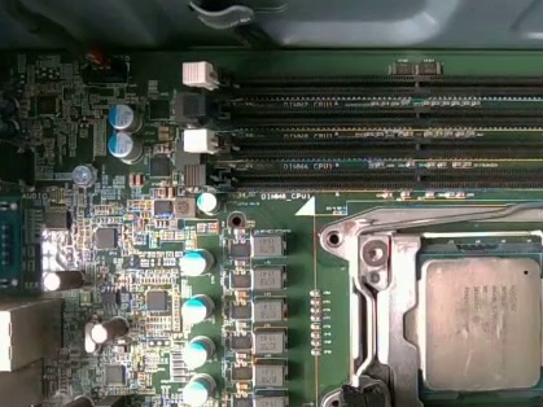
Measured side to side, is the cpu @ (484, 319) larger than 92 mm?
Answer: no
Give me the range from the camera to the cpu @ (484, 319).
Answer: 167 mm
